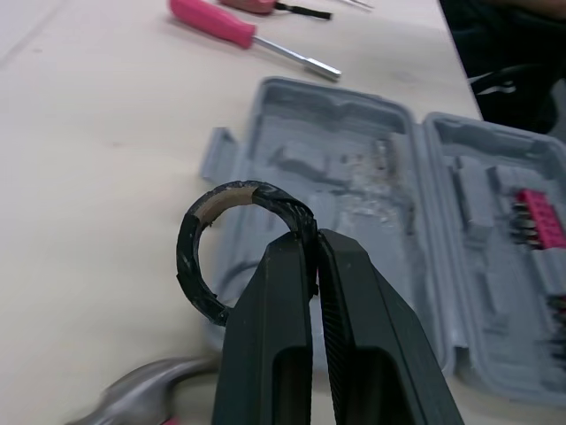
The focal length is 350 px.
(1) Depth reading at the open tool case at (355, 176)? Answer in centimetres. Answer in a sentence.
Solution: The picture puts the open tool case at (355, 176) at a depth of 22.8 centimeters.
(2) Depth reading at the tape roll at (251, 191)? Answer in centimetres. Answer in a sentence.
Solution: The picture puts the tape roll at (251, 191) at a depth of 9.7 centimeters.
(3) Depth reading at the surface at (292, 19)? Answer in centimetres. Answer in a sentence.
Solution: The picture puts the surface at (292, 19) at a depth of 35.8 centimeters.
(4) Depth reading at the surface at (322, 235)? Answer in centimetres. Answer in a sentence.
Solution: The picture puts the surface at (322, 235) at a depth of 9.0 centimeters.
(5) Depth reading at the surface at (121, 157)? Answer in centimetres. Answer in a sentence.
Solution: The picture puts the surface at (121, 157) at a depth of 22.4 centimeters.
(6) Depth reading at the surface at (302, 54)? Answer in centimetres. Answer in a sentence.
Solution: The picture puts the surface at (302, 54) at a depth of 32.2 centimeters.
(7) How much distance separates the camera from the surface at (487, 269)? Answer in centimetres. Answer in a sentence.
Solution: From the viewpoint of this photo, the surface at (487, 269) is 19.9 centimeters away.
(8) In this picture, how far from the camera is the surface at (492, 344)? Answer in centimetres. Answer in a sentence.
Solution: The depth of the surface at (492, 344) is 17.4 centimeters.
